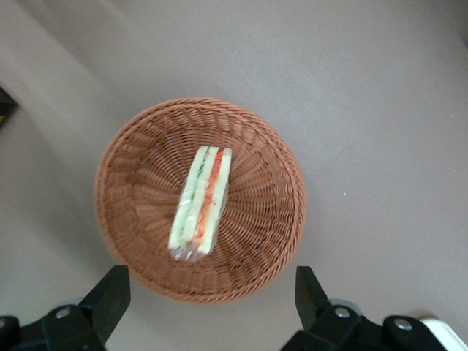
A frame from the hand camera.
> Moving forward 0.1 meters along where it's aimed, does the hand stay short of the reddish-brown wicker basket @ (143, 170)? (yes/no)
Yes
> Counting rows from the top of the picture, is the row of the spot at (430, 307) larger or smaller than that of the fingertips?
Larger
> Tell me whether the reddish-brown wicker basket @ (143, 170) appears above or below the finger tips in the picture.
Above
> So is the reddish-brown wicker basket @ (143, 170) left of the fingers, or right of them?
Left
